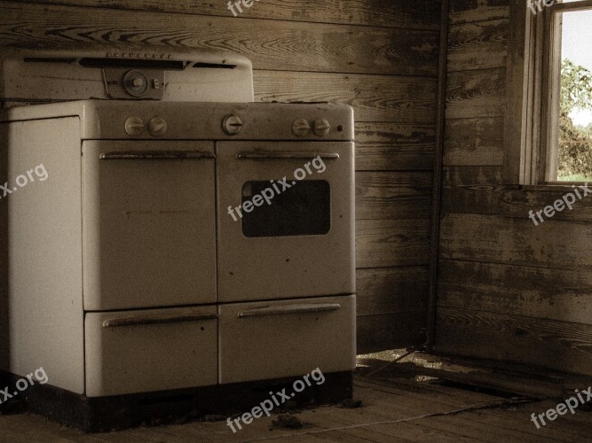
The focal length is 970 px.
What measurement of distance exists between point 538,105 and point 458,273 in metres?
0.72

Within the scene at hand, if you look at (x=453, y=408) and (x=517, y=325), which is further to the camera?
(x=517, y=325)

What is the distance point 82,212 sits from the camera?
2604mm

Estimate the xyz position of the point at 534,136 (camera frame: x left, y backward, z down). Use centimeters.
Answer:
(-88, -357, -31)

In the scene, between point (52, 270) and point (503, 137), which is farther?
point (503, 137)

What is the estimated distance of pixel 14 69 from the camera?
9.60ft

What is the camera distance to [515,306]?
3.63m

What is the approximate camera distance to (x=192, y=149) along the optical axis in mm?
2701

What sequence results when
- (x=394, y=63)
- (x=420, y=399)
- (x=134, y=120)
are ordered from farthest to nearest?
(x=394, y=63) > (x=420, y=399) > (x=134, y=120)

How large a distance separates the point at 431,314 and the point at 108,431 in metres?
1.64

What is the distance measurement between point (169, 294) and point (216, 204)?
0.28 metres

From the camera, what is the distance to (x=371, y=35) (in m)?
3.75

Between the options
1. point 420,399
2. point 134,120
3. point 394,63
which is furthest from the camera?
point 394,63

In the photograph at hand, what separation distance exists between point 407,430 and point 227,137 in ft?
3.18

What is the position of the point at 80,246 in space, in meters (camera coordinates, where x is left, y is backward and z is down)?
(0.58, -2.62, 0.07)

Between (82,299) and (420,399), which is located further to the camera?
(420,399)

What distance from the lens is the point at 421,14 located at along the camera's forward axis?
3841 millimetres

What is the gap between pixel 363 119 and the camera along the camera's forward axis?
148 inches

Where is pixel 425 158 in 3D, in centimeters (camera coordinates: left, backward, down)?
(-52, -389, -25)

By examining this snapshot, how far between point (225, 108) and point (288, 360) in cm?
77

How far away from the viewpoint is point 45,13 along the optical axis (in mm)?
3127

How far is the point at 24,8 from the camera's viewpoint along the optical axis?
3.09m

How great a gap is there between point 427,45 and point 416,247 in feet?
2.65
